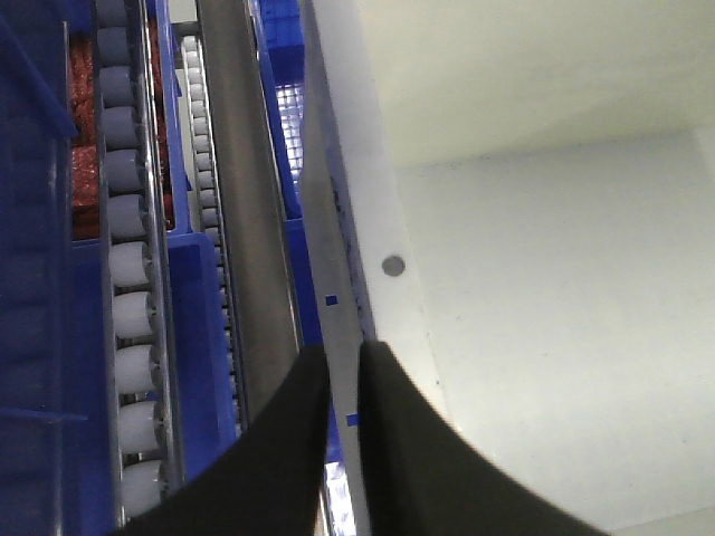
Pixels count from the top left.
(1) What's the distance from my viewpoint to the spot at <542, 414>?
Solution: About 348 millimeters
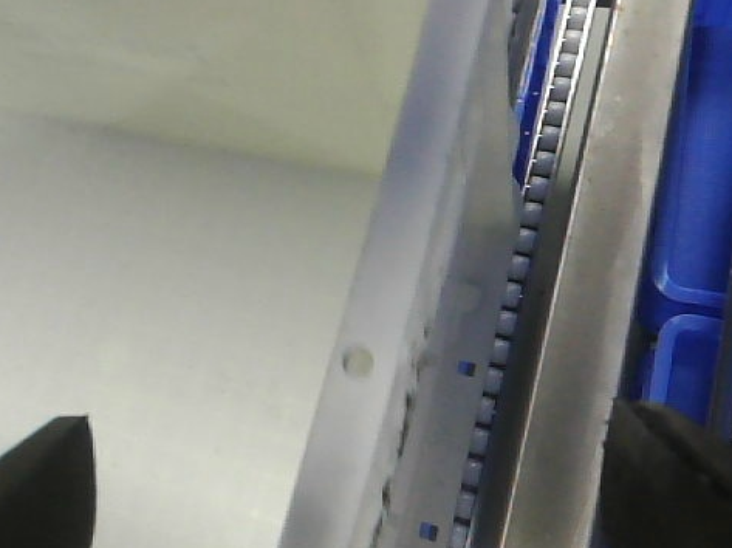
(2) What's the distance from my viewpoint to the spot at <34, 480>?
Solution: About 95 millimeters
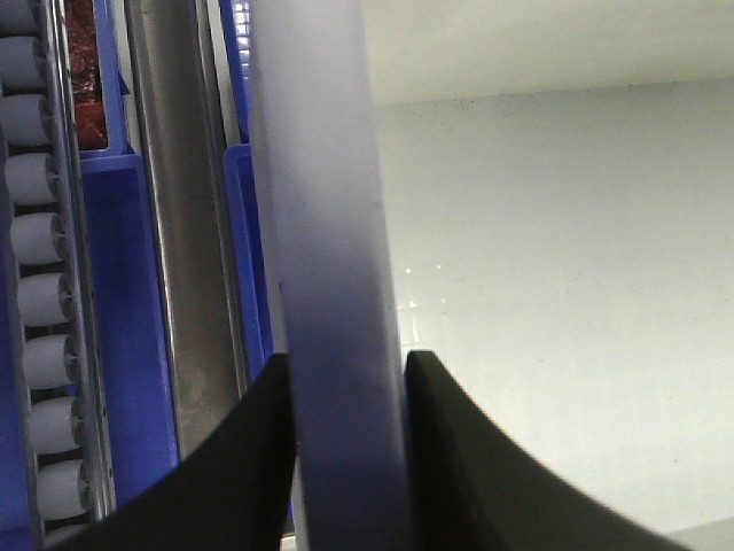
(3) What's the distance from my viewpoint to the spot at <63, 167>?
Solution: About 350 millimeters
